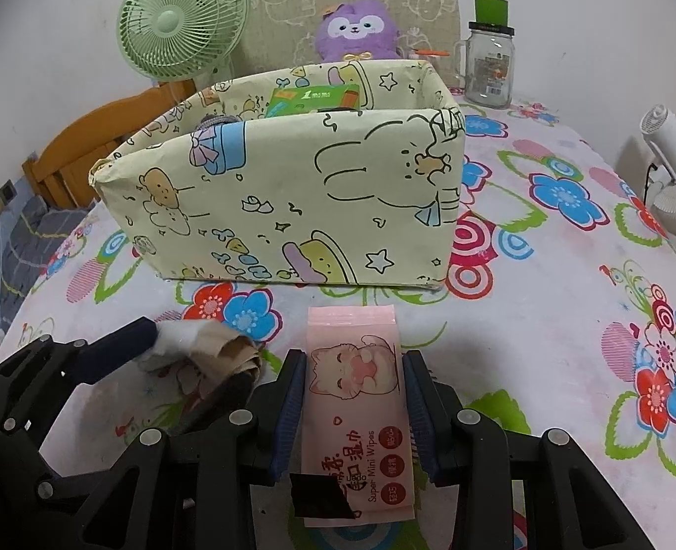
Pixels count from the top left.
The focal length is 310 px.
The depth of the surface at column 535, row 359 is 12.4 centimetres.
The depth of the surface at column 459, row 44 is 42.2 centimetres.
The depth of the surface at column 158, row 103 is 53.8 centimetres.
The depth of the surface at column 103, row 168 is 12.2 centimetres.
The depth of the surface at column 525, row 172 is 23.9 centimetres.
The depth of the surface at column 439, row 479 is 6.3 centimetres.
